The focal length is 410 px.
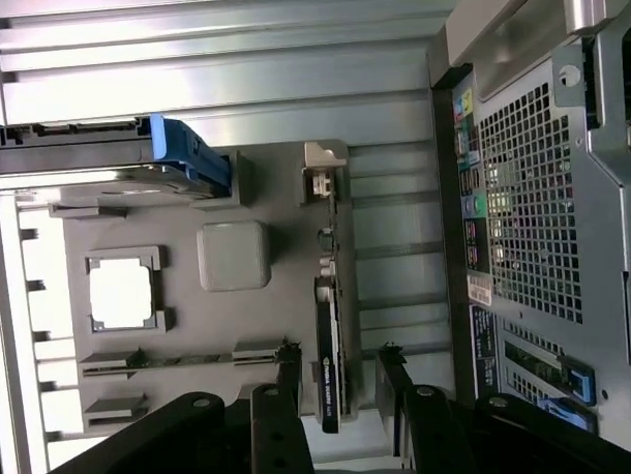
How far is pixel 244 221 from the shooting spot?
169mm

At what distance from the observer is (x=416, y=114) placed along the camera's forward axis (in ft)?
1.015

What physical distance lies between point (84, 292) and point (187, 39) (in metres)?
0.206

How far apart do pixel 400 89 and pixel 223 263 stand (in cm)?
21.3

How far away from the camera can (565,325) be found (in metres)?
0.189

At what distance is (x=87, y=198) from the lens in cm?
22.1

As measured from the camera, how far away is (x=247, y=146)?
305mm

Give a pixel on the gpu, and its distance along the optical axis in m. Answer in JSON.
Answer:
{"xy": [330, 353], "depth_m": 0.237}

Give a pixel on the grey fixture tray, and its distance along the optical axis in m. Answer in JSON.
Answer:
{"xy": [245, 195], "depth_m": 0.287}

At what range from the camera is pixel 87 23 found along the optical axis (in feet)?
1.009

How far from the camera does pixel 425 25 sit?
0.306 meters

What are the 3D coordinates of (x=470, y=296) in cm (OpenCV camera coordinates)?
(11.4, 4.4, 29.8)

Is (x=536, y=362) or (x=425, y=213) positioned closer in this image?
(x=536, y=362)

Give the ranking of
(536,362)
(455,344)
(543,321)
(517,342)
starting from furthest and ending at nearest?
(455,344) → (517,342) → (536,362) → (543,321)

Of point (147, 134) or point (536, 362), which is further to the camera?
point (536, 362)

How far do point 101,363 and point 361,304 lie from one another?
0.193 m

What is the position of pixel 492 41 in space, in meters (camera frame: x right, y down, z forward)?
(0.099, -0.109, 0.226)

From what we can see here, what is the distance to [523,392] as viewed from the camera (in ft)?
0.887

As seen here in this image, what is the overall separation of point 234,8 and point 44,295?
10.35 inches
